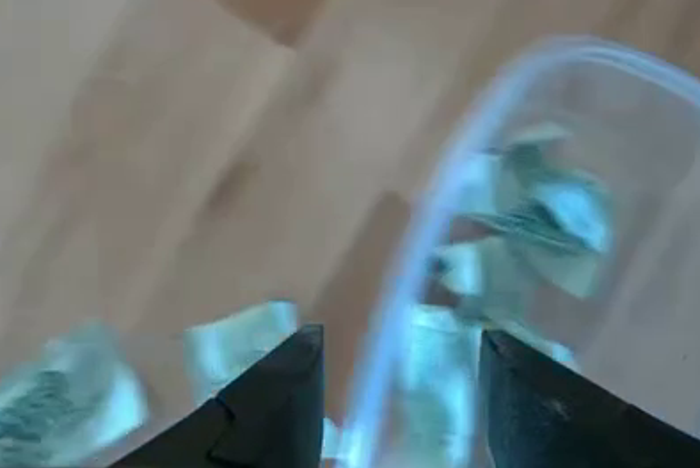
Q: distance from fingertips to the pale green sachet near 66,404? Answer in centimetres. Number only.
A: 10.6
